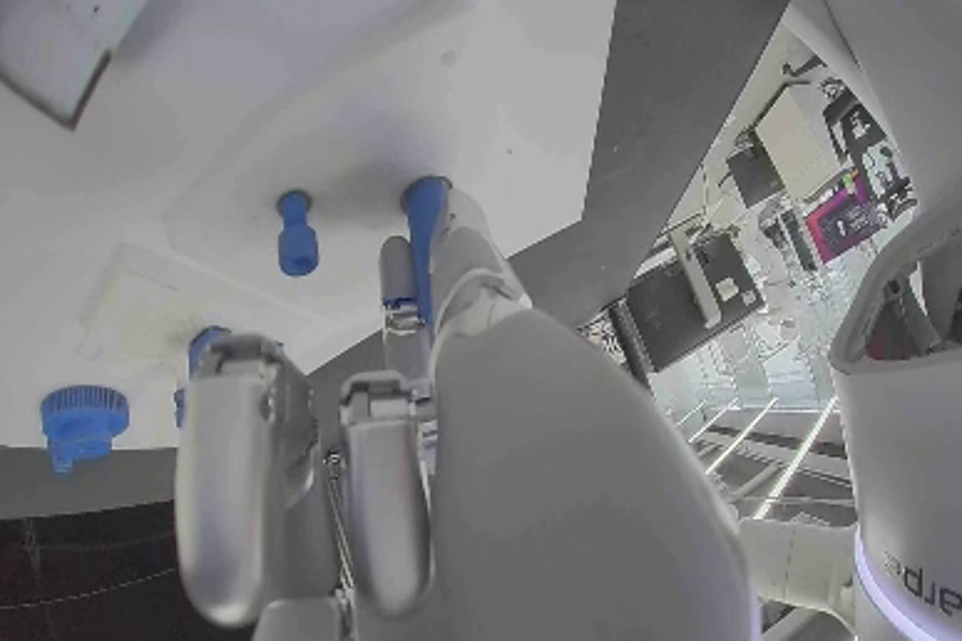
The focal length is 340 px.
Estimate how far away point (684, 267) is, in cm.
123.4
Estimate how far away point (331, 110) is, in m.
0.077
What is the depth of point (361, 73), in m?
0.073
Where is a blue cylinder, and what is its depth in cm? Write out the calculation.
Position in the image: (299, 244)
Edges: (296, 192), (300, 276)
Size in pixels = √((300 − 296)² + (276 − 192)²) = 84 px
Real size ≈ 2.3 cm
Depth = focal length × real size ÷ size in pixels = 340 × 2.3 ÷ 84 = 9.3 cm
